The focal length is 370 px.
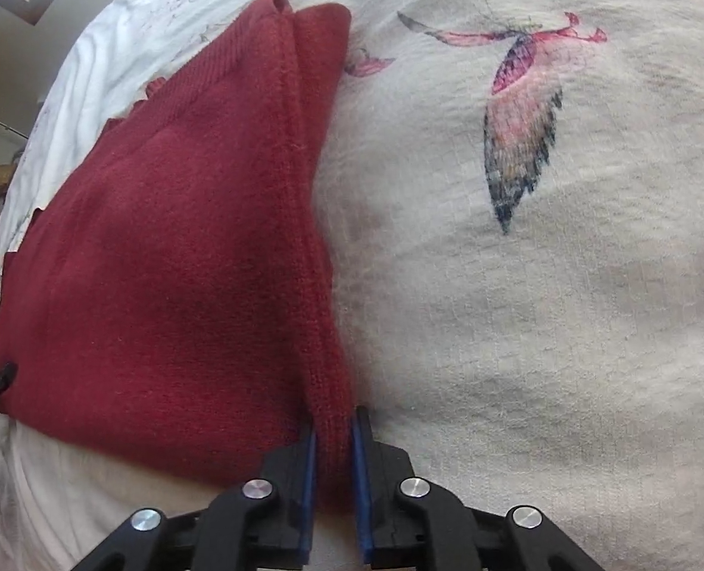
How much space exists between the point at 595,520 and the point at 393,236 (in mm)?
105

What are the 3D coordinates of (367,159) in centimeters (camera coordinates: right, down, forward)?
(0.6, -4.9, 13.6)

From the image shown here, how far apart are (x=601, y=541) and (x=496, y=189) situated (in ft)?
0.352

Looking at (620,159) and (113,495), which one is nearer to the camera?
(620,159)

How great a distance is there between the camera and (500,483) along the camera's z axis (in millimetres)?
78

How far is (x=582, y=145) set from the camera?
0.096 metres

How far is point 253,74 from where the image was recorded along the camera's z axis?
158 mm

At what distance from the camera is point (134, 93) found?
34.5 cm

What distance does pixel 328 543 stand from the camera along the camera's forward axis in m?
0.094

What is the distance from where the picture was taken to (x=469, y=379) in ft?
0.303

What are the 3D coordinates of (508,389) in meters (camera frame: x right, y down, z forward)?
(0.041, 0.026, 0.086)

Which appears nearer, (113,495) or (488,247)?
(488,247)

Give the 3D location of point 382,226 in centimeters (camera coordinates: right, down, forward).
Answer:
(1.0, -2.0, 12.3)

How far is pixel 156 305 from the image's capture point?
0.511 feet

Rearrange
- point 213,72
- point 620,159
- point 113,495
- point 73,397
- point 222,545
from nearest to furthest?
point 222,545 < point 620,159 < point 113,495 < point 73,397 < point 213,72

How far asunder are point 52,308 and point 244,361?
0.207 meters

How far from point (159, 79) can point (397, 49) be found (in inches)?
10.45

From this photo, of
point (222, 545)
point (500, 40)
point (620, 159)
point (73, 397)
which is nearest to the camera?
point (222, 545)

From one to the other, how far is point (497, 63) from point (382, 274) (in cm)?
10.2

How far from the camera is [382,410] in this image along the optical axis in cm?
10.2

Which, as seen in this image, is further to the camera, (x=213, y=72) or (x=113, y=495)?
(x=213, y=72)

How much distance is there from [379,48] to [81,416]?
267 millimetres

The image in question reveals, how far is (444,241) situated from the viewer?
110 mm
